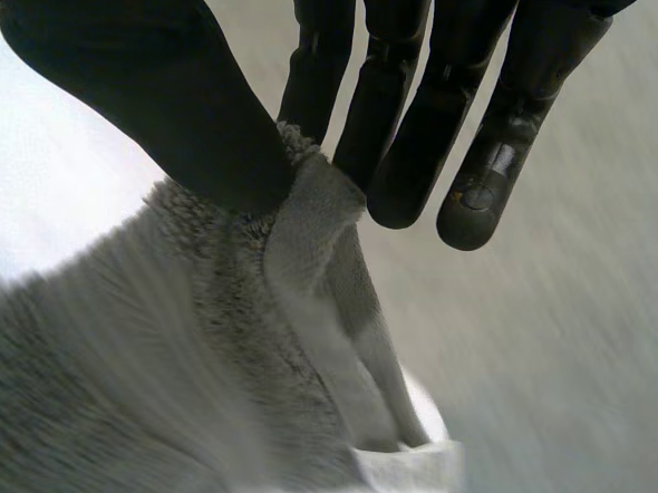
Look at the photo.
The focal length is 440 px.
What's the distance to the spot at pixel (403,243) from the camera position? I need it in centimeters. 62.0
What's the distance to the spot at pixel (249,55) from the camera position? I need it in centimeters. 59.9
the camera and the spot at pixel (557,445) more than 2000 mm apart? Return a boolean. false
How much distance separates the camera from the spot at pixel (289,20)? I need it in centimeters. 57.6
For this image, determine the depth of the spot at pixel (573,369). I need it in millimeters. 618
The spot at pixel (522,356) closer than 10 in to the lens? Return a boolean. false
